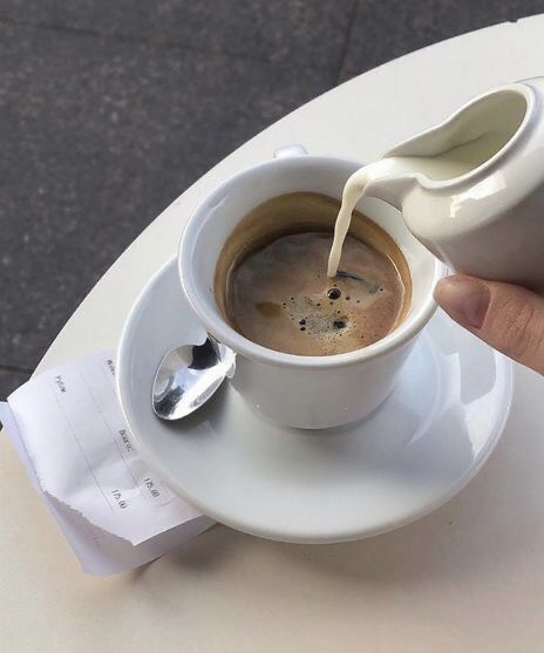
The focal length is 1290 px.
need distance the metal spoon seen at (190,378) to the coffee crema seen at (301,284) About 6.5cm.
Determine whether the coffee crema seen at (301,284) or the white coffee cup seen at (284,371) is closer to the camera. The white coffee cup.
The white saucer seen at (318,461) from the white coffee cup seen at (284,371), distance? About 5.1cm.
